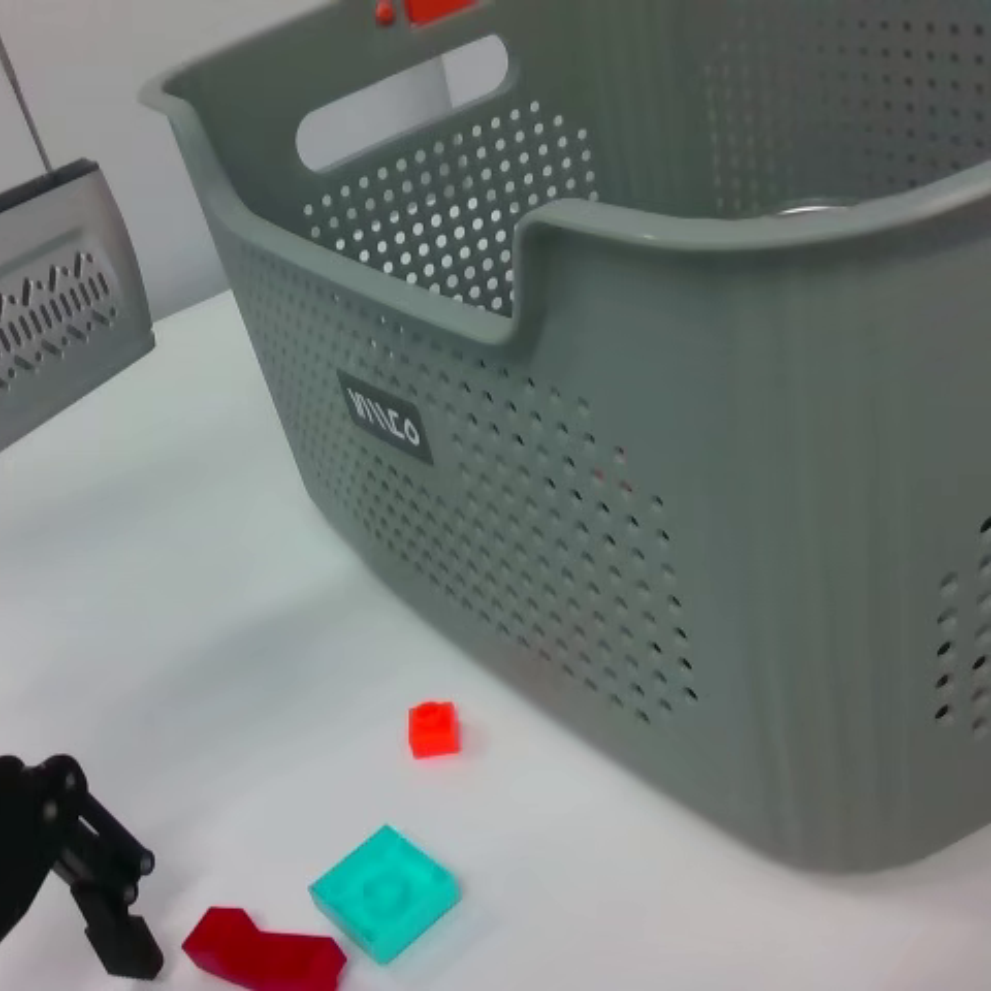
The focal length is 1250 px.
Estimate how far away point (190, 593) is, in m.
0.534
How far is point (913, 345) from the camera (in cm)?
23.6
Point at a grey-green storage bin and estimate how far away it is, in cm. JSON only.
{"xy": [686, 494], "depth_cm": 27.9}
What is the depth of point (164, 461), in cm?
64.2
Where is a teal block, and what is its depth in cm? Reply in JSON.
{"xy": [387, 892], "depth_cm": 36.4}
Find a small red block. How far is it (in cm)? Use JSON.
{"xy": [434, 723], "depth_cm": 41.3}
